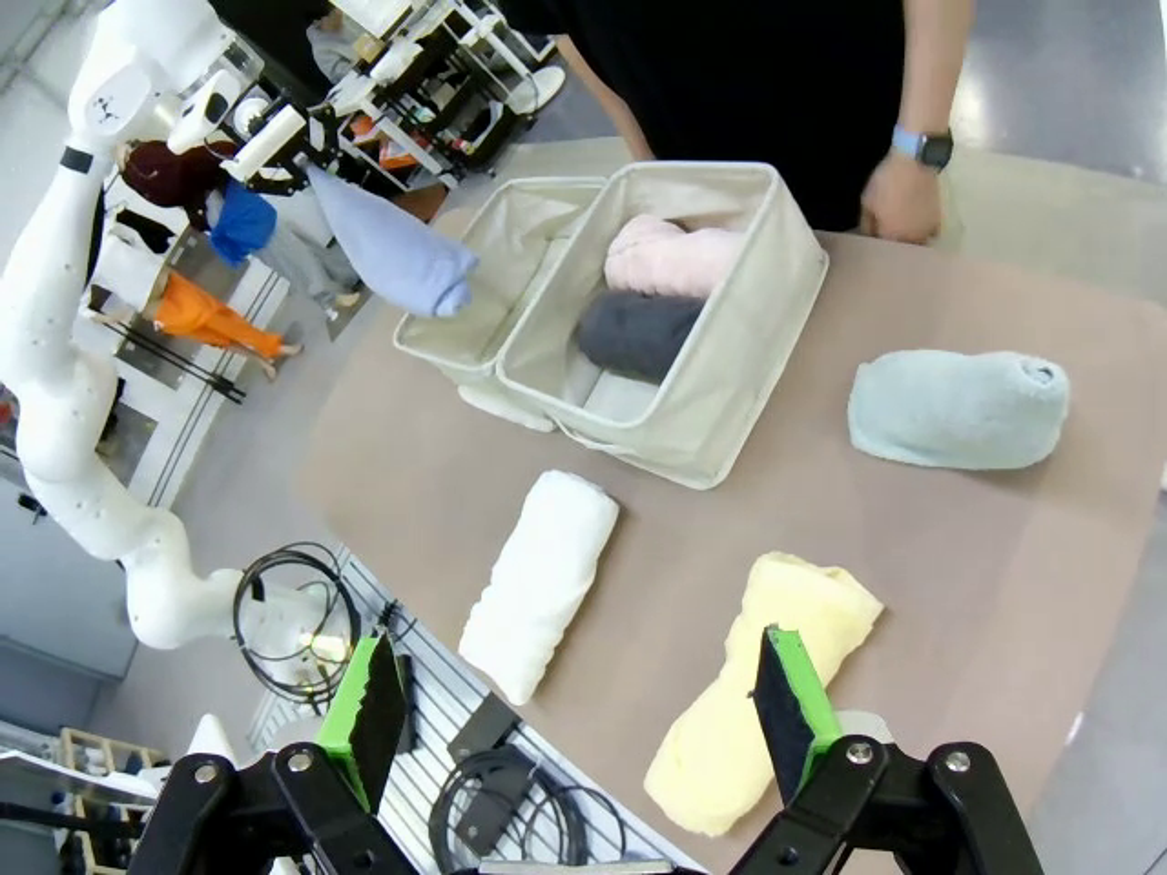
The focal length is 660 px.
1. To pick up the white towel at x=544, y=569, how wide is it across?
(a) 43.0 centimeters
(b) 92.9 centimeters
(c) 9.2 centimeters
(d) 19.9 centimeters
c
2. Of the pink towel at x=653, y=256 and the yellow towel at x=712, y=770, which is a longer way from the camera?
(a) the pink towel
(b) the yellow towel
a
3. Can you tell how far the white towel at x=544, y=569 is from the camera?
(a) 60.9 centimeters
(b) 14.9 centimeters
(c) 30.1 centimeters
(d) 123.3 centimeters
a
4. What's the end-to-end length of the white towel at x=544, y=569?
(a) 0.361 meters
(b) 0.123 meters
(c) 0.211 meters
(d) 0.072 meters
c
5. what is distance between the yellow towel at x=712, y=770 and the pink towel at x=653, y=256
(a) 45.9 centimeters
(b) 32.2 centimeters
a
